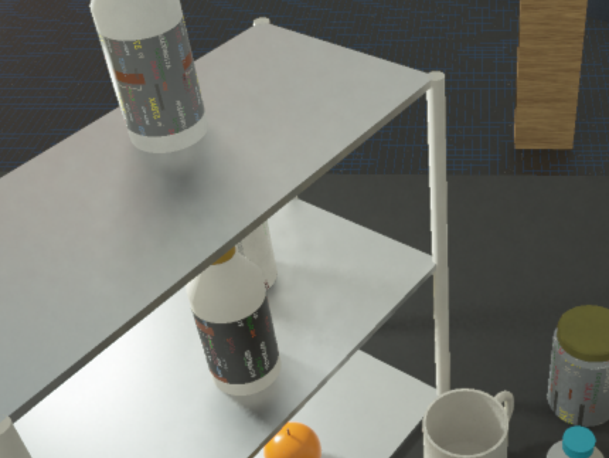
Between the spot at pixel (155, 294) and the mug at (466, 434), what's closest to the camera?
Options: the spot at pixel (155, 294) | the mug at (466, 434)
the spot at pixel (155, 294)
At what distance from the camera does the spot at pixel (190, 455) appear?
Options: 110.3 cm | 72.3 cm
72.3 cm
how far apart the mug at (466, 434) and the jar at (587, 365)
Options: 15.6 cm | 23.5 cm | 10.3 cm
15.6 cm
